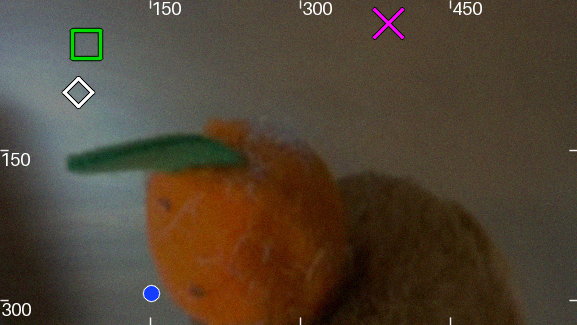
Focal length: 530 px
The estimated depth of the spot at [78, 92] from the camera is 291 mm.
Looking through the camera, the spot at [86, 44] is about 289 mm away.
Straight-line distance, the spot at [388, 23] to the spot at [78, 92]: 162 mm.
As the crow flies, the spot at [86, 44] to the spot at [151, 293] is 131 mm.
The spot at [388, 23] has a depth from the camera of 247 mm.
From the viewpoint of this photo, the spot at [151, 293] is 286 mm away.
